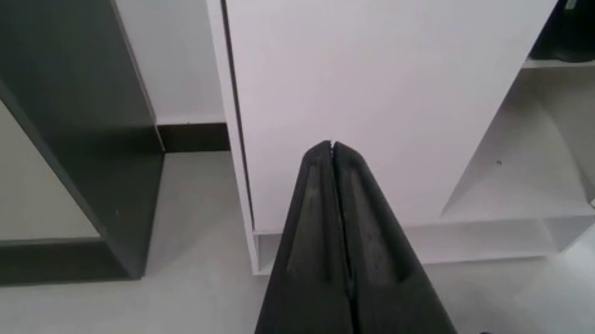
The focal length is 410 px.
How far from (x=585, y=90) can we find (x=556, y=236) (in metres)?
0.21

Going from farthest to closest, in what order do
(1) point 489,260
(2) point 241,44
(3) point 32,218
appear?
1. (1) point 489,260
2. (3) point 32,218
3. (2) point 241,44

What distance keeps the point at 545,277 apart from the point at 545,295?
0.094ft

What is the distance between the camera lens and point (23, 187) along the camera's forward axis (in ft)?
1.30

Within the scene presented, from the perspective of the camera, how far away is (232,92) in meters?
0.32

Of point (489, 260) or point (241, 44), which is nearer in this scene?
point (241, 44)

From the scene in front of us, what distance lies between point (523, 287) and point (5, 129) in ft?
2.15

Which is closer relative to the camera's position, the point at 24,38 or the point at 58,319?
the point at 24,38

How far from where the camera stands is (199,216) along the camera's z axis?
655 millimetres

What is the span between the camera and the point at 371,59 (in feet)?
1.01

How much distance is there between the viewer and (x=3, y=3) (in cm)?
30.7

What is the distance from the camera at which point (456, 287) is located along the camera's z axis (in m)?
0.59

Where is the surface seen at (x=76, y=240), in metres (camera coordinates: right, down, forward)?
(-0.257, 0.085, 0.476)

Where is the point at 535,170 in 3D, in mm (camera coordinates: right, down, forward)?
(315, 5, 543)

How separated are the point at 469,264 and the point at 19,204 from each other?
23.08 inches

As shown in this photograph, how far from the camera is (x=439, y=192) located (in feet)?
1.48

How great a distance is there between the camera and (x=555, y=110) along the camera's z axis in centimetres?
58.5

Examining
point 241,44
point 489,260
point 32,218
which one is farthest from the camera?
point 489,260

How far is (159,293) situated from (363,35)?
0.46m

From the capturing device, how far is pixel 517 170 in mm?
543

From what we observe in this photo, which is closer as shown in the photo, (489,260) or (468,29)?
(468,29)

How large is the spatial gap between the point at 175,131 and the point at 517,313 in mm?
592

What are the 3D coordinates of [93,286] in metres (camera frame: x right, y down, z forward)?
(-0.286, 0.169, 0.575)
